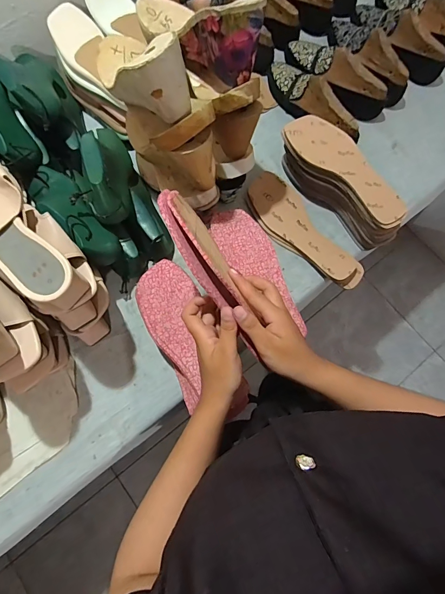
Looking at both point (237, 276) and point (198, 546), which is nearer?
point (198, 546)

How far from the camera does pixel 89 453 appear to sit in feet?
1.739

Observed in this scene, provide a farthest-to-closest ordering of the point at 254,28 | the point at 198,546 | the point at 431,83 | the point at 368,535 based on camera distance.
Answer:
1. the point at 431,83
2. the point at 254,28
3. the point at 198,546
4. the point at 368,535

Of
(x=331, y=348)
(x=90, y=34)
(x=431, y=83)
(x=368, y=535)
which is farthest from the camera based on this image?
(x=331, y=348)

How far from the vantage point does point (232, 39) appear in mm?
388

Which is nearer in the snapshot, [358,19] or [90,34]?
[90,34]

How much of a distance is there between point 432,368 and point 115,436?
1.252 metres

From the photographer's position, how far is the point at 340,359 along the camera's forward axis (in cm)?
134.0

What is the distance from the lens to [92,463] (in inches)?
20.77

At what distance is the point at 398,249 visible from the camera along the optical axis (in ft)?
4.690

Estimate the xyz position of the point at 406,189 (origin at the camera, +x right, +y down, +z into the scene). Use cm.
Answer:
(36.8, -21.4, 69.5)

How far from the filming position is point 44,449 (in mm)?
538

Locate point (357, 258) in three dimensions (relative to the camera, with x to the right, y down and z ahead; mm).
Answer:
(254, -73, 653)

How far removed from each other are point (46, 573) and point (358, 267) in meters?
1.346

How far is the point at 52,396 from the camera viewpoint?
0.553m

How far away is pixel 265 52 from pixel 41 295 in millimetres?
669

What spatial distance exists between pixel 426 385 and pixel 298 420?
1.249 metres

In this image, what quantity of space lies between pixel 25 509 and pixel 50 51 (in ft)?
2.617

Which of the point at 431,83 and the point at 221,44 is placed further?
the point at 431,83

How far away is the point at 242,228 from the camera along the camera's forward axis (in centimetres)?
57.1

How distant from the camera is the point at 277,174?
2.284 feet

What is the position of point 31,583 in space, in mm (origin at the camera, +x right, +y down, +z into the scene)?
(-599, 899, 1093)

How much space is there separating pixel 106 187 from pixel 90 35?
34.9 centimetres
